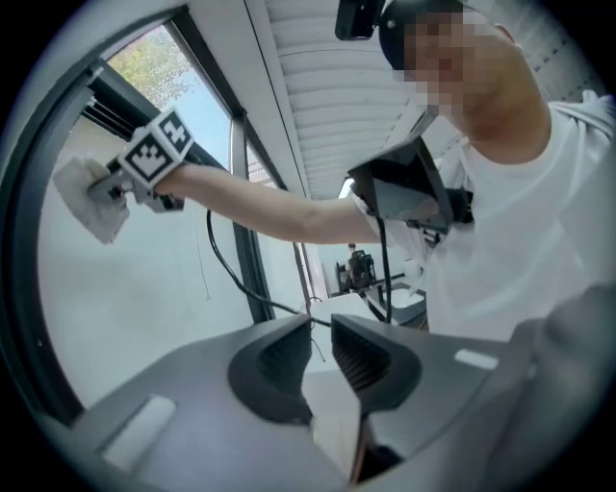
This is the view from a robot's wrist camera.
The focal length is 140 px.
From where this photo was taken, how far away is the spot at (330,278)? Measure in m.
3.066 m
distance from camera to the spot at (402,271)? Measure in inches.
115.9 in
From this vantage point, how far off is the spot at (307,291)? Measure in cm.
210.3 cm
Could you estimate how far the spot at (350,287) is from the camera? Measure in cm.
259.2 cm
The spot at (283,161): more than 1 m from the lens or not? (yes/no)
Yes
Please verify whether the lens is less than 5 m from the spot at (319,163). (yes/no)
Yes
